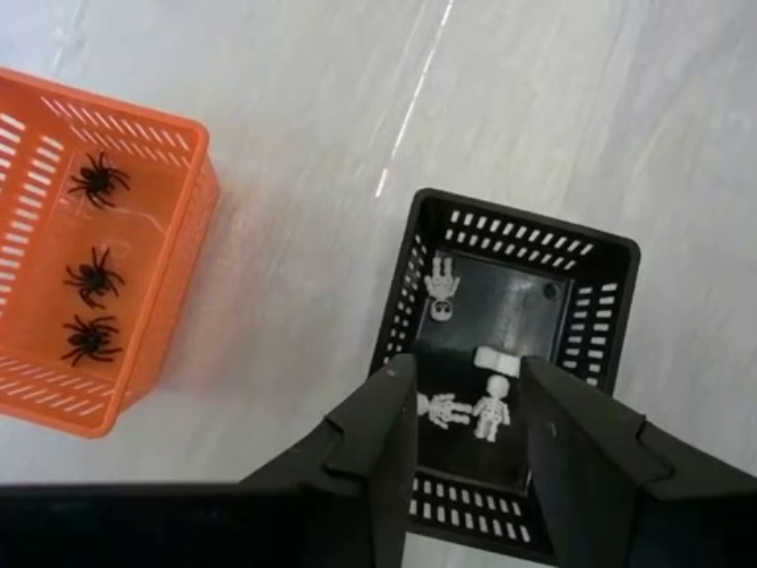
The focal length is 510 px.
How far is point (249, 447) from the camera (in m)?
0.280
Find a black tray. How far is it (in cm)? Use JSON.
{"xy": [606, 322], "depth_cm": 24.9}
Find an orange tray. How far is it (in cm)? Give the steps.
Position in the image: (10, 393)
Endpoints: (12, 415), (100, 95)
Size in pixels = √((100 - 12)² + (415 - 95)²) = 332 px
True size ≈ 15.1 cm
Depth = focal length · true size / size in pixels = 510 · 15.1 / 332 = 23.2 cm
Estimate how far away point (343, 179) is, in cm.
29.7
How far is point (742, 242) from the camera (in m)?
0.301
